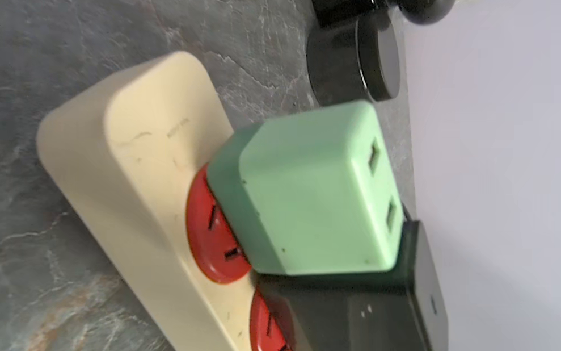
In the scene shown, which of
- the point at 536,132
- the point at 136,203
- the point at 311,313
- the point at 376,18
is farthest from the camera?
the point at 536,132

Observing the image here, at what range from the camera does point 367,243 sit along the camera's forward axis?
0.104 m

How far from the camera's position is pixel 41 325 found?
121mm

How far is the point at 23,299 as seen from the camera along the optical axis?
0.118 m

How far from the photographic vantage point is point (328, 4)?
13.17 inches

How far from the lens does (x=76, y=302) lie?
0.132m

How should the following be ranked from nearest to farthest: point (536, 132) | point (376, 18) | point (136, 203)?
1. point (136, 203)
2. point (376, 18)
3. point (536, 132)

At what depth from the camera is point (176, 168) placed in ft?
0.342

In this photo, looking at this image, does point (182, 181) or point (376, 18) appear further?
point (376, 18)

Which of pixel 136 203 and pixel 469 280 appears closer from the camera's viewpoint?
pixel 136 203

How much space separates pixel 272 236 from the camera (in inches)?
4.44

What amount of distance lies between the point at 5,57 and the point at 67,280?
0.072 meters

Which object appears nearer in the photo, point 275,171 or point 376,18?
point 275,171

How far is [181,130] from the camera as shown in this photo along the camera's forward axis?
10.7cm

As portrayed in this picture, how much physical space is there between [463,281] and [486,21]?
0.400 meters

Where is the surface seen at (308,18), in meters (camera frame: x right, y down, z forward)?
(0.023, -0.124, 0.327)

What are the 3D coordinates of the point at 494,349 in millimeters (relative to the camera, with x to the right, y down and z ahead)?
(337, 257, 615)

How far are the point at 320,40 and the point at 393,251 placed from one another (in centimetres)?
24.0

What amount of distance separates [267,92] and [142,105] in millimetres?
168

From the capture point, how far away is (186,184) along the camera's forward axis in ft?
0.350

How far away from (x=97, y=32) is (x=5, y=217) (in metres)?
0.075

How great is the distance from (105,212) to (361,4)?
0.943 feet

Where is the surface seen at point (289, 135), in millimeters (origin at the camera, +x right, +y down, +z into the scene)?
(2, -10, 105)
